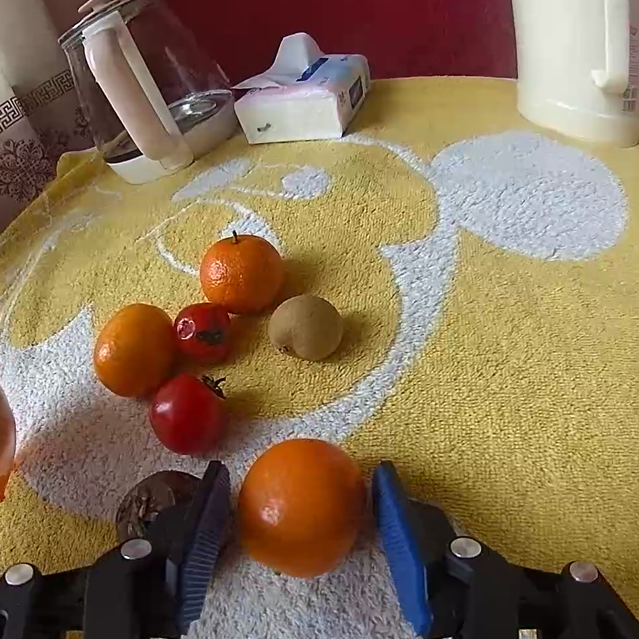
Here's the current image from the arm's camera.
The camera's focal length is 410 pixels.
**Claim one: the round glossy orange at (302, 506) sits left of the dark brown wrinkled fruit at (151, 500). Claim two: the round glossy orange at (302, 506) sits right of the dark brown wrinkled fruit at (151, 500). Which claim is true, the second claim or the first claim?**
The second claim

**Scanning the photo from top to bottom, do you reach the stemmed mandarin at (241, 274) after the dark brown wrinkled fruit at (151, 500)?**
No

**Splitting the picture with one vertical line so the brown kiwi at (305, 327) and the dark brown wrinkled fruit at (151, 500) land on different sides, which side gets the brown kiwi at (305, 327): left or right?**
Right

**Does the brown kiwi at (305, 327) fall short of being as far from the camera as the round glossy orange at (302, 506)?**
No

